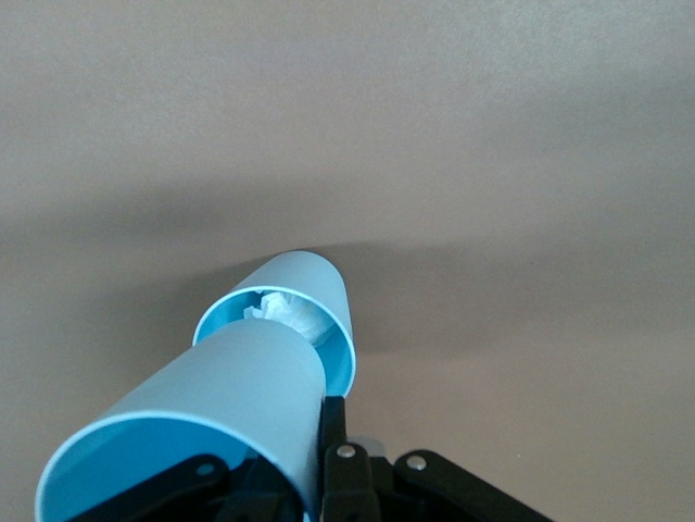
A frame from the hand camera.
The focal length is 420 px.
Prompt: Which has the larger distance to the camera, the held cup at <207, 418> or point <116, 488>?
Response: point <116, 488>

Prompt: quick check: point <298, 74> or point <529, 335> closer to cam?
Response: point <298, 74>

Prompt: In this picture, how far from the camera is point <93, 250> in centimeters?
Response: 26.3

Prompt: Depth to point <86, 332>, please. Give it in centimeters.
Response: 28.3

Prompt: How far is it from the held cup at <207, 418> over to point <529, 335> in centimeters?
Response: 22.3

